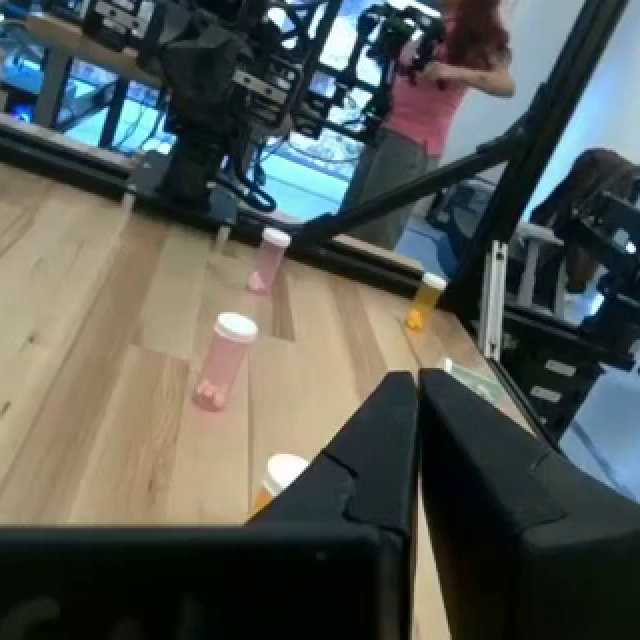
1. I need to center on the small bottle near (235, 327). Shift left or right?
The answer is left.
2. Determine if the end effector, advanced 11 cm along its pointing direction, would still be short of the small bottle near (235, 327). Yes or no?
Yes
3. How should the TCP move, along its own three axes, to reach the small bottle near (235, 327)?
Shift 8.6 cm to the left, 10.8 cm down and 27.8 cm forward.
